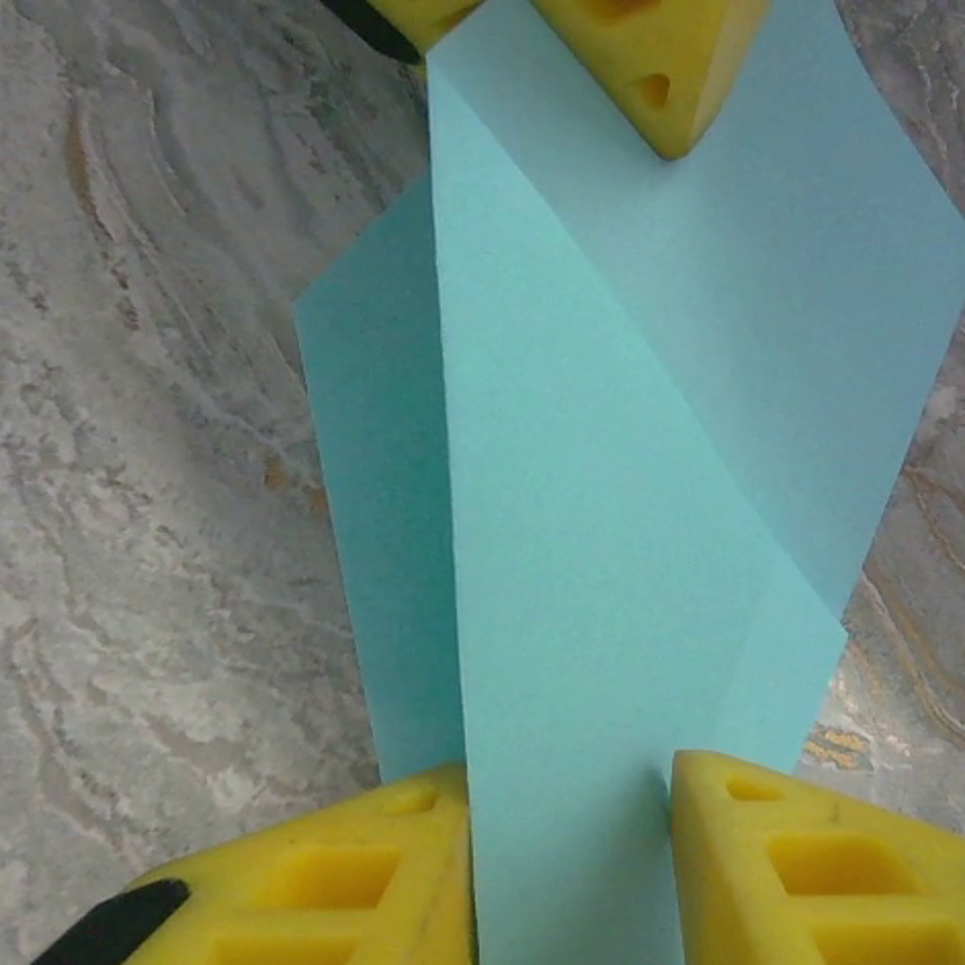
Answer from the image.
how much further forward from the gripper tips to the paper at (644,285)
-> 1.2 inches
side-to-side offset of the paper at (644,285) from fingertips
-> 0.3 inches right
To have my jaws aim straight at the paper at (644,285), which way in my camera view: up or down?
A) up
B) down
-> A)
